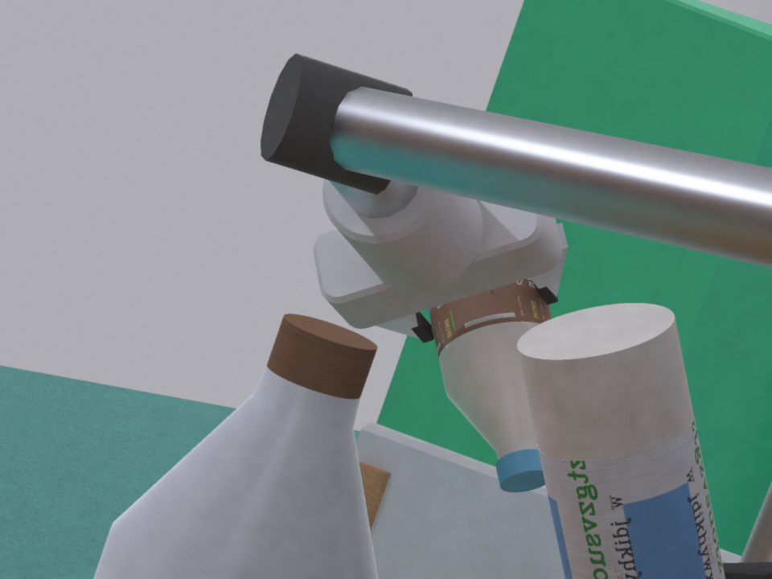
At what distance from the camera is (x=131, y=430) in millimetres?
5728

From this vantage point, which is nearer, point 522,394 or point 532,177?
point 532,177

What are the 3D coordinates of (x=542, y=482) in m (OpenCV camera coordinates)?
(0.087, 0.108, 1.595)

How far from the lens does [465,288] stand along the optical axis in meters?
1.541

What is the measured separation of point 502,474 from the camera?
1584 millimetres

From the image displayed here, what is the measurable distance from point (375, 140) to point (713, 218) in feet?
0.689

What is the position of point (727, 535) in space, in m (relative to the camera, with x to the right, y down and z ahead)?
(0.312, 0.225, 2.607)

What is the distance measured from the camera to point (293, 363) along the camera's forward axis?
84.9 cm

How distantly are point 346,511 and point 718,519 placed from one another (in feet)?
5.826

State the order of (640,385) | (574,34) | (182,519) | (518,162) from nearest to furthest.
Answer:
(182,519)
(640,385)
(518,162)
(574,34)

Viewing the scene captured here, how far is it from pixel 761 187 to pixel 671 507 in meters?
0.186

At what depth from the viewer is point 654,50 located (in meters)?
2.606

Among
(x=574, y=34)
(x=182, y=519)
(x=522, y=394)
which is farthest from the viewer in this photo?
(x=574, y=34)

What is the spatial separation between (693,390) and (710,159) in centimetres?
131.8

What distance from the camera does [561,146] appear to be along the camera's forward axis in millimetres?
1271

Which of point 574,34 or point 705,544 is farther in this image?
point 574,34

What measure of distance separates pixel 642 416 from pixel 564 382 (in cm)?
3.2

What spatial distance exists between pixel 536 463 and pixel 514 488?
25mm

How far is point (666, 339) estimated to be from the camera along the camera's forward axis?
3.446 ft

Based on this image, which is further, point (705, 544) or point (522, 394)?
point (522, 394)

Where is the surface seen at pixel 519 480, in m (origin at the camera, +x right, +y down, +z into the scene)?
(0.074, 0.106, 1.587)

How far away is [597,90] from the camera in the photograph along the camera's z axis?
2.659m

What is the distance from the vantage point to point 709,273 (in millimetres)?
2498
